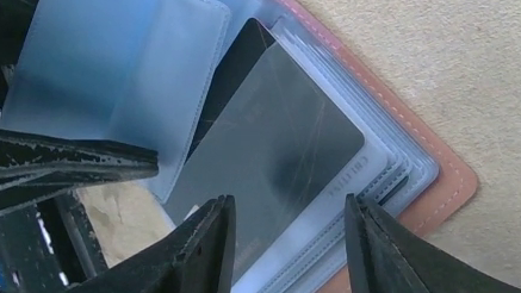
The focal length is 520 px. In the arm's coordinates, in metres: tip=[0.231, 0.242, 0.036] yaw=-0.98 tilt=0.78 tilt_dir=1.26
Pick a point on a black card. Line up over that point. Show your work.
Black card: pixel (279, 141)
Spot straight below the gripper: (318, 202)
Gap right in the picture ≈ -0.014 m
Gap up in the picture ≈ 0.018 m
Picture right, in the arm's axes = (cos(yaw), sin(yaw)) = (cos(-0.98), sin(-0.98)) = (0.557, -0.830)
Picture up, in the arm's axes = (-sin(yaw), cos(yaw)) = (0.830, 0.557)
Move = gap right * picture right + gap up * picture up = -0.014 * (0.557, -0.830) + 0.018 * (0.830, 0.557) = (0.007, 0.022) m
Goal = tip + move = (0.231, 0.242) + (0.007, 0.022) = (0.238, 0.264) m
Length of the move = sqrt(0.007^2 + 0.022^2) = 0.023 m
Lined up already (within 0.02 m)? 0.023 >= 0.02, so no
